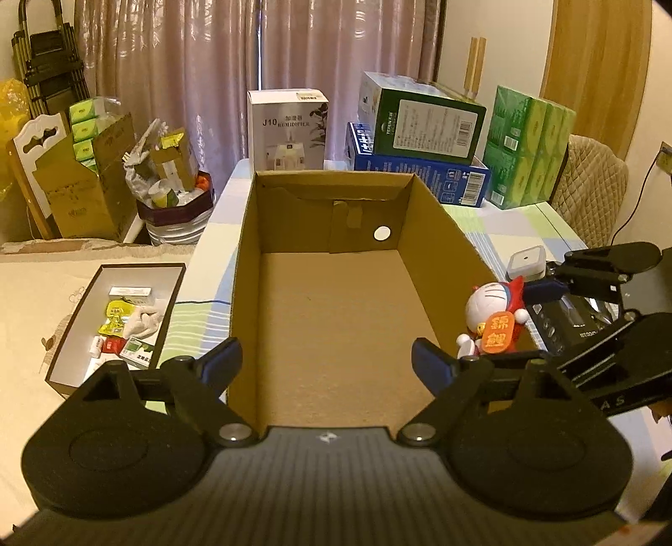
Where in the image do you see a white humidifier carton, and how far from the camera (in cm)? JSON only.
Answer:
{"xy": [287, 129], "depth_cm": 50.3}

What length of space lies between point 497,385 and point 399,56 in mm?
1543

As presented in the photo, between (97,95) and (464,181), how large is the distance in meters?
1.827

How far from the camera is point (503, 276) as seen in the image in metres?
0.448

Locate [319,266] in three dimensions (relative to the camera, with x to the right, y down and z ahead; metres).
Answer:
(-0.012, 0.000, 0.435)

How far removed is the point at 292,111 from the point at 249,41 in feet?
3.349

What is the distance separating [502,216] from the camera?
0.593m

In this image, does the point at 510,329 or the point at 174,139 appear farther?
the point at 174,139

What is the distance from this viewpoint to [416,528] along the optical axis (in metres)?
0.034

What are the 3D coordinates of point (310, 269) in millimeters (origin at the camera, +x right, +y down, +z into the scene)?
(-24, 4, 428)

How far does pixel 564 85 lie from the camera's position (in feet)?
1.839

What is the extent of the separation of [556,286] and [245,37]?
4.930ft

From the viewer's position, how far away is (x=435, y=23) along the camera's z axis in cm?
106.8

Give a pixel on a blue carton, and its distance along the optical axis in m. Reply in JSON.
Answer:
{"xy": [452, 183], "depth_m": 0.569}

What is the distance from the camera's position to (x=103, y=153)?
788 mm

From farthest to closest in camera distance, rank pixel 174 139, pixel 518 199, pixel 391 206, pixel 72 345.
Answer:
1. pixel 174 139
2. pixel 518 199
3. pixel 72 345
4. pixel 391 206

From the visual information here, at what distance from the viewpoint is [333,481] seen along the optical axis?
0.151ft

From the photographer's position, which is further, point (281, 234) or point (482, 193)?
point (482, 193)

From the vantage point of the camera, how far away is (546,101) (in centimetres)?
47.5
